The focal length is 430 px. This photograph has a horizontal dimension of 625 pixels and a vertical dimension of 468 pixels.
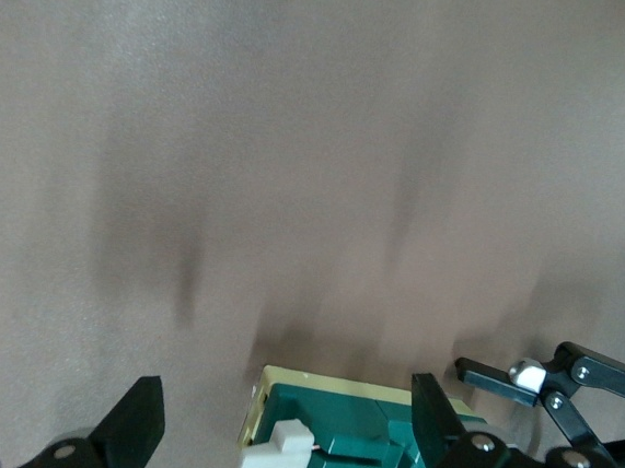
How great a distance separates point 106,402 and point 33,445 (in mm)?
33

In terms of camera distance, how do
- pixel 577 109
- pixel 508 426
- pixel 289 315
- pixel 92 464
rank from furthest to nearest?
pixel 508 426
pixel 577 109
pixel 289 315
pixel 92 464

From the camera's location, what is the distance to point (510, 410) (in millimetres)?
258

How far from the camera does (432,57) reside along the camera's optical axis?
7.63 inches

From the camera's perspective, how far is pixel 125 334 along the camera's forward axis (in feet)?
0.59

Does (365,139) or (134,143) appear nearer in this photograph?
(134,143)

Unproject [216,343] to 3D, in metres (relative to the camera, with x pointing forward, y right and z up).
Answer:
(0.192, -0.044, -0.050)

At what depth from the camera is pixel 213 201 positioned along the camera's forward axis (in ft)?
0.59

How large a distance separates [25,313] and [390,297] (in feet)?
0.52

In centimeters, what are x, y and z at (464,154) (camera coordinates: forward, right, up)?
(21.0, 7.6, 4.0)

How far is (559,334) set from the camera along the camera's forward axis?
25.6cm

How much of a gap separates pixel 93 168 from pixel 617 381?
25.7 cm

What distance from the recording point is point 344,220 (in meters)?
0.20

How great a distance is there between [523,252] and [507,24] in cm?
11.9

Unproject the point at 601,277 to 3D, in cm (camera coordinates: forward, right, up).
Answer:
(25.6, 17.7, -2.6)

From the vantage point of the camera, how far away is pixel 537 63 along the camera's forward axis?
0.692ft

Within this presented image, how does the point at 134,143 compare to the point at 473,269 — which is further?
the point at 473,269

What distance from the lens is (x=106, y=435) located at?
11.5cm

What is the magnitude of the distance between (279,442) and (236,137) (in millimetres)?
122

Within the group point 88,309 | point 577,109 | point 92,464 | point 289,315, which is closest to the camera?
point 92,464

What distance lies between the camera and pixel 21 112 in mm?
152

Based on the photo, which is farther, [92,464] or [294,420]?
[294,420]

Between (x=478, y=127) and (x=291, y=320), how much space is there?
5.21 inches
